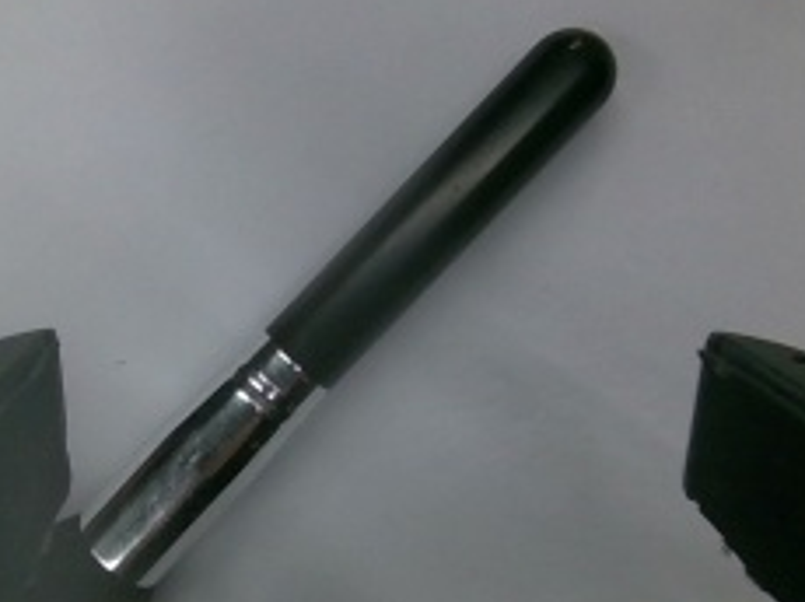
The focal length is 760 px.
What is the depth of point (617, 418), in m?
0.14
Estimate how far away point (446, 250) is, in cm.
13.8
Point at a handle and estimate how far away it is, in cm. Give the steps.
Position in the image: (551, 92)
Endpoints: (297, 358), (599, 42)
Apparent size = √((599 − 297)² + (358 − 42)²) = 437 px
Actual size ≈ 7.7 cm
Depth = focal length × actual size ÷ apparent size = 760 × 7.7 ÷ 437 = 13.4 cm
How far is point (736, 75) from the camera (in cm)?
14.2
